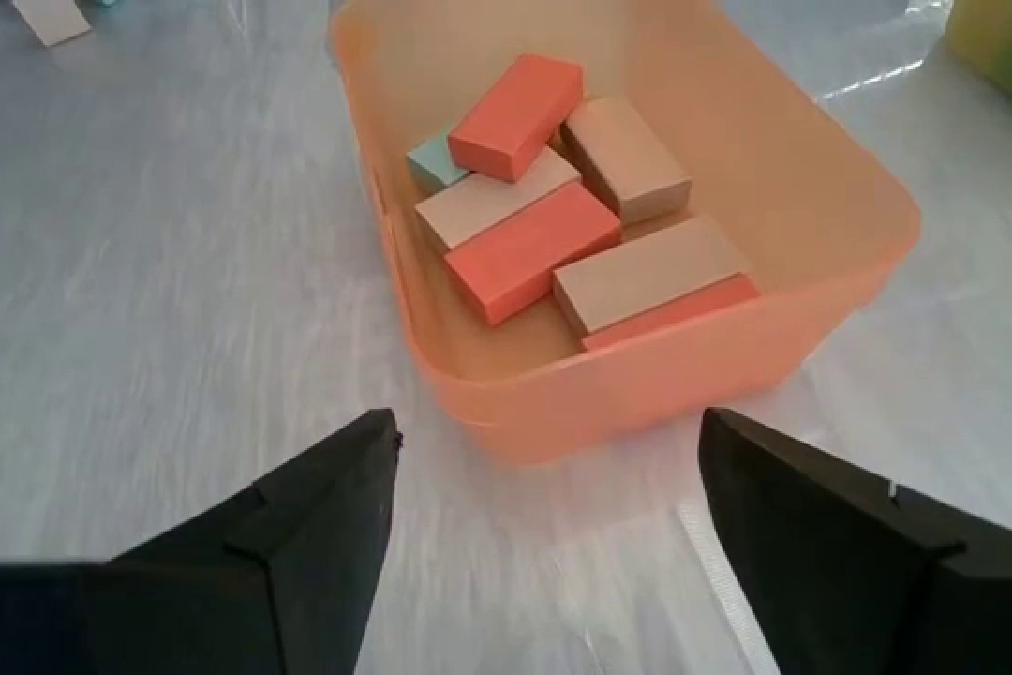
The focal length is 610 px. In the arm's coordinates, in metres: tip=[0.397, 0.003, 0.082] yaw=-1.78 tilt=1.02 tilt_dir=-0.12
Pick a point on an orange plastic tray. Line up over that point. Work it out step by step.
Orange plastic tray: pixel (816, 214)
Going straight down, the gripper lands at: (561, 573)
Gap right in the picture ≈ 0.080 m
Gap up in the picture ≈ 0.081 m
Picture right, in the arm's axes = (cos(yaw), sin(yaw)) = (cos(-1.78), sin(-1.78)) = (-0.208, -0.978)
Picture up, in the arm's axes = (-sin(yaw), cos(yaw)) = (0.978, -0.208)
Move = gap right × picture right + gap up × picture up = 0.080 × (-0.208, -0.978) + 0.081 × (0.978, -0.208) = (0.063, -0.095) m
New position = tip + move = (0.397, 0.003) + (0.063, -0.095) = (0.460, -0.092) m
Length of the move = √(0.063² + (-0.095)²) = 0.114 m
Lined up already (within 0.02 m)? 0.114 ≥ 0.02, so no
